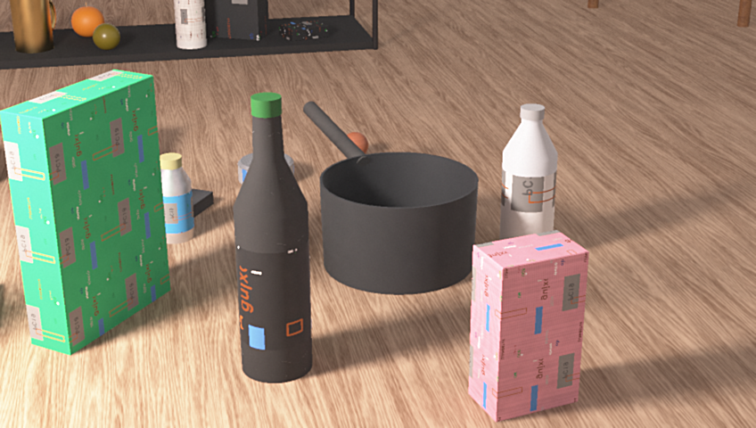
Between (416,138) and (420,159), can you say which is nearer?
(420,159)

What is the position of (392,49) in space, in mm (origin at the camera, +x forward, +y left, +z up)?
(2484, -32, 361)

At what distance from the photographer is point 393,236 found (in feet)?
4.419

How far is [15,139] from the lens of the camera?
1.166m

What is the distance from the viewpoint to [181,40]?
2421mm

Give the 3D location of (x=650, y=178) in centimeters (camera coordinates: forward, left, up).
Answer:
(174.4, -41.9, 5.4)

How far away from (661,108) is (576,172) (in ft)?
1.298

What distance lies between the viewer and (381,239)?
135.1 cm

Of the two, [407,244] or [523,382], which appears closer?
[523,382]

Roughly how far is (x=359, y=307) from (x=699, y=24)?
1.659 meters

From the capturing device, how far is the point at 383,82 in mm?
2243

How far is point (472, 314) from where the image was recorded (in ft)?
3.709

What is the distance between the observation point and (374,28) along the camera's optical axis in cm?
246.3

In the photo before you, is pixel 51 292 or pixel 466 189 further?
pixel 466 189

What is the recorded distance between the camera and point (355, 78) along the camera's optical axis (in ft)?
7.438

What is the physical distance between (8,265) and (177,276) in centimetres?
22.7

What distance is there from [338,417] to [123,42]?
5.106 feet

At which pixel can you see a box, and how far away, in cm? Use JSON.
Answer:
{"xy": [87, 206], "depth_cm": 122.5}
